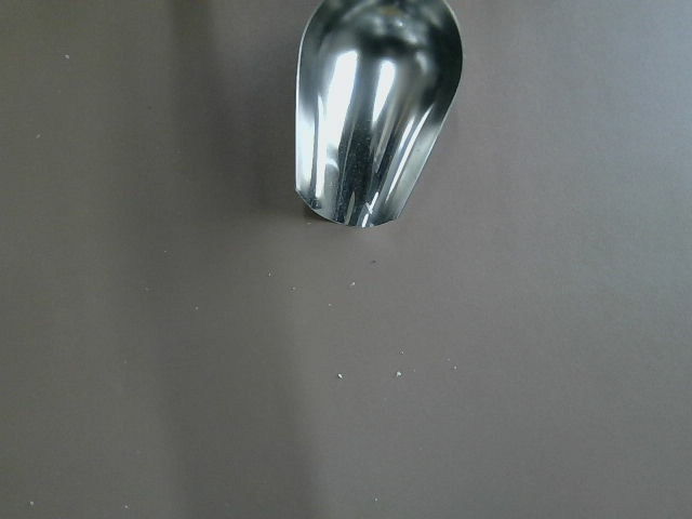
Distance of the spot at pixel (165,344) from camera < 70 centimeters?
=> yes
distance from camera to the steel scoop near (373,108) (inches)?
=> roughly 12.1 inches
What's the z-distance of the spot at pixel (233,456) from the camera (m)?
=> roughly 0.339 meters
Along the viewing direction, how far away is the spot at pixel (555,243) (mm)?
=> roughly 334 millimeters
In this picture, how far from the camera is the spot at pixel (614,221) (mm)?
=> roughly 333 millimeters
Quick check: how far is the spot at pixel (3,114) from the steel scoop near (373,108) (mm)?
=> roughly 250 millimeters
